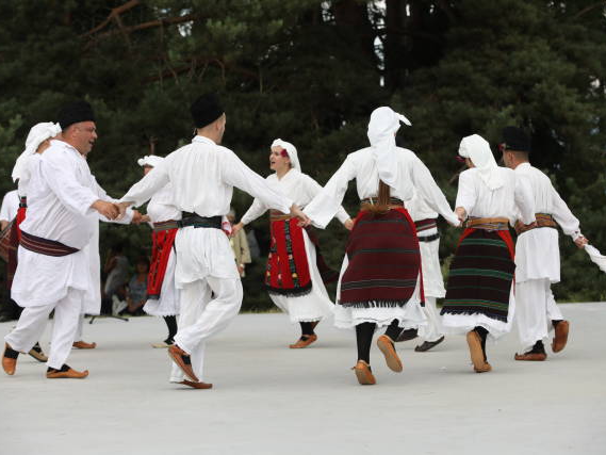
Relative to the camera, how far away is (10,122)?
48.5ft

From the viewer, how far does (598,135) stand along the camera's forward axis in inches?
692

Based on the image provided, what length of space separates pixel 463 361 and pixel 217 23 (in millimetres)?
8130

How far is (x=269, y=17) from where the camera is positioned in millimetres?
15380

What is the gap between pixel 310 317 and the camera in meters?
9.45

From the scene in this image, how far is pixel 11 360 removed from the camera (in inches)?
296

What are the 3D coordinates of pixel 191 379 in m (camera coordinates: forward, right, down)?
(6.59, -0.68, 0.92)

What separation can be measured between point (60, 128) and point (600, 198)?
464 inches

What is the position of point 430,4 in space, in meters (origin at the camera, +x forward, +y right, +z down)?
(18.91, 2.22, -3.86)

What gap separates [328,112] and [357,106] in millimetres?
522

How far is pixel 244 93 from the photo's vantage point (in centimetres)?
1751

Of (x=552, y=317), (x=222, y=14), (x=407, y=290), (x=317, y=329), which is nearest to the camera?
(x=407, y=290)

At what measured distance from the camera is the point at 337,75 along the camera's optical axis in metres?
16.8

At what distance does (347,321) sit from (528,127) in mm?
10976

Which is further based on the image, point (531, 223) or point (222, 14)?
point (222, 14)

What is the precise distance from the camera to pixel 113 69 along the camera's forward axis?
16919 mm

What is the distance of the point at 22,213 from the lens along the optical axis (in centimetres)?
906

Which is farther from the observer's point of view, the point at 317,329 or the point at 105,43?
the point at 105,43

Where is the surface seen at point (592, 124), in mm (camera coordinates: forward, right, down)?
(17092, 4543, -1620)

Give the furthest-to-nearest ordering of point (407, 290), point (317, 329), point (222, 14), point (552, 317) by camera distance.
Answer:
1. point (222, 14)
2. point (317, 329)
3. point (552, 317)
4. point (407, 290)

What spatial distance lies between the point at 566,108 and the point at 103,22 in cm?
748

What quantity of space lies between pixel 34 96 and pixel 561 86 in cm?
797

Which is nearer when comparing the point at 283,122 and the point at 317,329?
the point at 317,329
